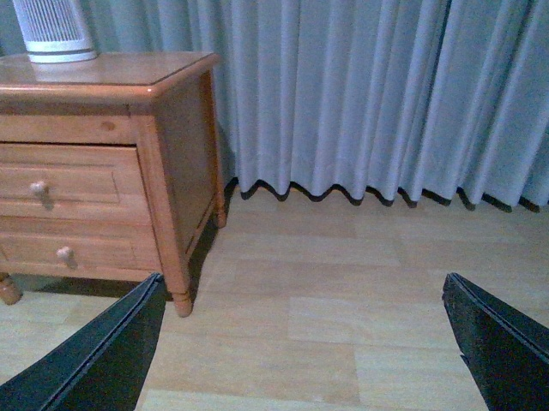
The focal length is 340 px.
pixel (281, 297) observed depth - 81cm
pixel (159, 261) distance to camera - 63cm
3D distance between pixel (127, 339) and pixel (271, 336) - 68cm
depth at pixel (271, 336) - 72cm
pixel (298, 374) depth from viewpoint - 64cm
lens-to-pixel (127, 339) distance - 8cm
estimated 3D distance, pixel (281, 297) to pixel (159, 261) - 31cm
